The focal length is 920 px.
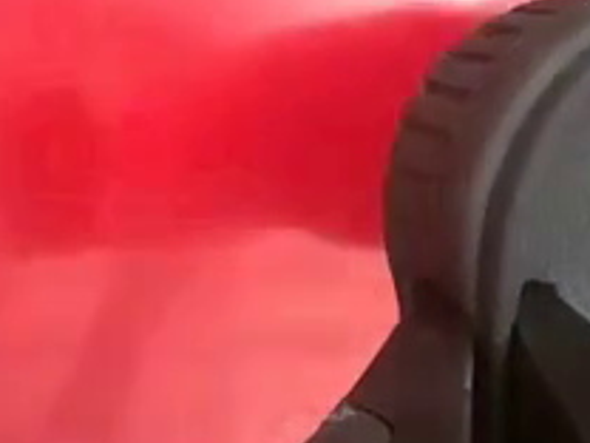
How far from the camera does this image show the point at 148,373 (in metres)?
0.21

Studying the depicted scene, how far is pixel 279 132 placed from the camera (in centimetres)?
20.1

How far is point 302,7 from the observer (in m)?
0.20

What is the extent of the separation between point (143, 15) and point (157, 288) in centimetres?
5.8

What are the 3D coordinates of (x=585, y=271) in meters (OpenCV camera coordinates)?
(0.042, 0.007, 0.130)

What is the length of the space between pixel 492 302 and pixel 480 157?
1.6cm

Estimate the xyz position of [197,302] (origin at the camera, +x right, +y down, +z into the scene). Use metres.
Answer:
(-0.021, 0.017, 0.205)

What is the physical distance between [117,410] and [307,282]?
0.05 metres

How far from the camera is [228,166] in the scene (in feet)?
0.66

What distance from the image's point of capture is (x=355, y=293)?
8.28 inches

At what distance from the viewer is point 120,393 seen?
0.21m

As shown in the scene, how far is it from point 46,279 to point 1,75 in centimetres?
4.3

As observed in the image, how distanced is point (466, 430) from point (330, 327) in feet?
0.46

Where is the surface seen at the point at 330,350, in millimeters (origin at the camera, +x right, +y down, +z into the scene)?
(9, 29, 212)

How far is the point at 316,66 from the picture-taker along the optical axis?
19.9 cm

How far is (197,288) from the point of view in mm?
205

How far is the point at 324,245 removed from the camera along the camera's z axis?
20.7 cm
